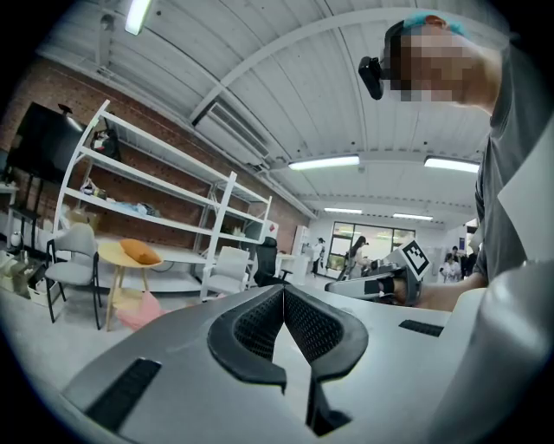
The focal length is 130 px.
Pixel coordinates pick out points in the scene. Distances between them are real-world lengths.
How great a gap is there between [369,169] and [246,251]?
280.8 cm

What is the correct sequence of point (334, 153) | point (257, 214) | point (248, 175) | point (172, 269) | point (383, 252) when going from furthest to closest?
point (383, 252), point (257, 214), point (248, 175), point (334, 153), point (172, 269)

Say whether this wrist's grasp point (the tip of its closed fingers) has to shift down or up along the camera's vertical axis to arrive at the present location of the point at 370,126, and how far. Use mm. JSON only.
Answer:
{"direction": "up", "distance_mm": 1365}

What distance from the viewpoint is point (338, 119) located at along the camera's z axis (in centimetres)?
143.6

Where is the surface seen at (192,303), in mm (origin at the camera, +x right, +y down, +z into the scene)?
(-1180, 1102, 1411)

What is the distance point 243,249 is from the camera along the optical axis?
2.809 metres

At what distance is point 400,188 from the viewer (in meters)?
2.431

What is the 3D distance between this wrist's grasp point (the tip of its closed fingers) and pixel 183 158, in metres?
1.915

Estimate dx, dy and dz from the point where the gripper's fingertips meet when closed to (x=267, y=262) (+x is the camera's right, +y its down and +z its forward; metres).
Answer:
(-0.234, 0.664, 2.133)

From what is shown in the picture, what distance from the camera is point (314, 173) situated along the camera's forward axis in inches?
119.49

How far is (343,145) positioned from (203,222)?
9.013 feet

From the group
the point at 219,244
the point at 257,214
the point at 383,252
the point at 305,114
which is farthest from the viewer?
the point at 383,252

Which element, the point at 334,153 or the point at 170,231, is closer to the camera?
the point at 170,231

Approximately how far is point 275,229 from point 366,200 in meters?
2.726

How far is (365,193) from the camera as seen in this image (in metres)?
3.233

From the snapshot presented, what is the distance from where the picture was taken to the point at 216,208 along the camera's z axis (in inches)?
76.05

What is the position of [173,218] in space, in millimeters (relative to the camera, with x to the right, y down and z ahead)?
(-1717, -57, 1779)

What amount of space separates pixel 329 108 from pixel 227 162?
207.7cm

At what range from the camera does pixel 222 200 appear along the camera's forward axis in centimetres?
184.0

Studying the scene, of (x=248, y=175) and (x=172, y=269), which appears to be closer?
(x=172, y=269)

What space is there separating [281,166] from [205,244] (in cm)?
224.7

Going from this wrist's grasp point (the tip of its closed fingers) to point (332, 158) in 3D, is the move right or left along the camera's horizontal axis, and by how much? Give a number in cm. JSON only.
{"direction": "right", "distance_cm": 79.9}

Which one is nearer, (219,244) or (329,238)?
(219,244)

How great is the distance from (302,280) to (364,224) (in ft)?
11.414

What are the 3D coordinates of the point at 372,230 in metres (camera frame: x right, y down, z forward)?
(3.855, 0.358, 4.786)

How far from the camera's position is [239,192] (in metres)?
2.378

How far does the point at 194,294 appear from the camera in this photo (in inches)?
63.74
